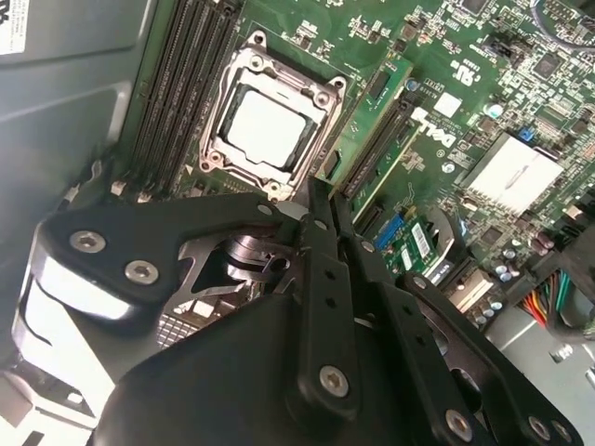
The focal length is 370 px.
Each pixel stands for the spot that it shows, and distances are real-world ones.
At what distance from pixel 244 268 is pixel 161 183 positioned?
188 millimetres

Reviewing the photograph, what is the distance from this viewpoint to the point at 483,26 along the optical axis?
0.21 m

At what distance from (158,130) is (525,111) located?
0.791 ft

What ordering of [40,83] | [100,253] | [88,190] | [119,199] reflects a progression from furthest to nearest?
[119,199], [88,190], [40,83], [100,253]

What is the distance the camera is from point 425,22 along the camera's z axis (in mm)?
211

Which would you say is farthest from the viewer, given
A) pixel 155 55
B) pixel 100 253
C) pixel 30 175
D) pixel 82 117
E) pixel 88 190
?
pixel 88 190

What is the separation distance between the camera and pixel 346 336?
7.8cm

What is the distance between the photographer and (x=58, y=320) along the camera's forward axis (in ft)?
0.24

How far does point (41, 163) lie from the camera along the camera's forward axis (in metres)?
0.19

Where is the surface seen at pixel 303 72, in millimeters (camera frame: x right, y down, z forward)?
(5, -92, 230)

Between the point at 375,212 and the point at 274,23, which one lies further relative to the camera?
the point at 375,212

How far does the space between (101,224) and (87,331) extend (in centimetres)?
2.3

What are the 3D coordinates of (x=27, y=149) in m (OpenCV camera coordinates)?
(-0.129, -0.034, 0.175)

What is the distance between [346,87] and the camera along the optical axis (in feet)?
0.76

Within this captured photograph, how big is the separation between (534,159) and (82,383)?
0.26 metres

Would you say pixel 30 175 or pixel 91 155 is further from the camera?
pixel 91 155

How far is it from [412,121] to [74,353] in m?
0.21

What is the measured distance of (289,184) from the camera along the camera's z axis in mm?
265

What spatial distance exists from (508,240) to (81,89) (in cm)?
29.5

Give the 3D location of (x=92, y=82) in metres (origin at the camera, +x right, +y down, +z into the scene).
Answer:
(-0.111, -0.076, 0.199)

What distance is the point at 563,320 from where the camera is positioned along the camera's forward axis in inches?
9.43

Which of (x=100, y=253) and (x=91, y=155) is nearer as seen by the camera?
(x=100, y=253)

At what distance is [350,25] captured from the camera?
21.5cm
